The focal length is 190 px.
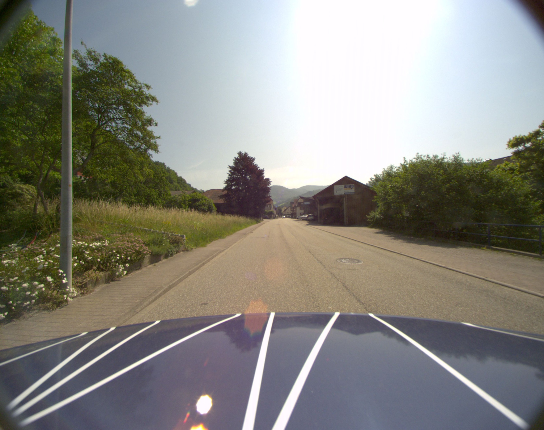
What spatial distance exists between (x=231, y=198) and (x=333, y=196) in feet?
64.9

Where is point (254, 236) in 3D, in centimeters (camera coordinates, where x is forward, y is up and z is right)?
(1540, -153, -151)

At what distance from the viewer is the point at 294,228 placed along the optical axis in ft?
72.4

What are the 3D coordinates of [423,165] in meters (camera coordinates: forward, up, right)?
(12.88, 3.45, 10.12)

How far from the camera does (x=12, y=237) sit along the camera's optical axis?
6990 mm

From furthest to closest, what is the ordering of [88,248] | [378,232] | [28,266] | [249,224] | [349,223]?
[349,223]
[249,224]
[378,232]
[88,248]
[28,266]

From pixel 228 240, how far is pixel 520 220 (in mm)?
15693

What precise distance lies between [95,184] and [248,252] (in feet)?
64.0

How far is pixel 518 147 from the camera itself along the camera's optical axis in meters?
19.8

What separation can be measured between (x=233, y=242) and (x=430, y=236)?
46.7 ft

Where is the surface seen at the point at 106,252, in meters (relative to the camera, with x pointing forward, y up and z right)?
(4.75, -0.86, -4.13)

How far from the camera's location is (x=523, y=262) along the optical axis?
21.1 feet

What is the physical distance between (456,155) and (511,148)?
16.6 m

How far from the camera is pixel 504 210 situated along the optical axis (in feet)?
39.8

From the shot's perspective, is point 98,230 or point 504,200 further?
point 504,200

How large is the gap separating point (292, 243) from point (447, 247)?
25.9ft

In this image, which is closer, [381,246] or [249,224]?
[381,246]

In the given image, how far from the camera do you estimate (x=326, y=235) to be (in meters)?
14.9

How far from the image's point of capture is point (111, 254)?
4.62m

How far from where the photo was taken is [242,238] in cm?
1395

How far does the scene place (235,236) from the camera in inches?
581

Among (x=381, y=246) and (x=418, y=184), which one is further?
(x=418, y=184)

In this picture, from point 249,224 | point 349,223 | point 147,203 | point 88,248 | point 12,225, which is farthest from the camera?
point 349,223
